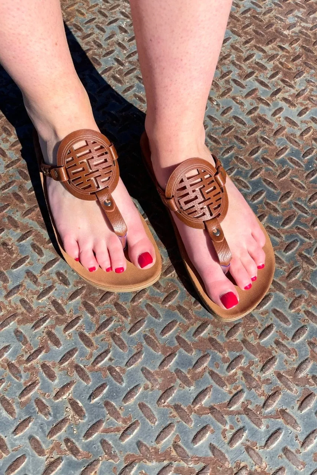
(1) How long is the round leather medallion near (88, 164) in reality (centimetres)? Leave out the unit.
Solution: 7.0
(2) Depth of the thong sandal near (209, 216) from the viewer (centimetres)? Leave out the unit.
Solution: 59.3
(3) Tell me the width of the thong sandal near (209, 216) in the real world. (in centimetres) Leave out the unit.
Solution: 8.2
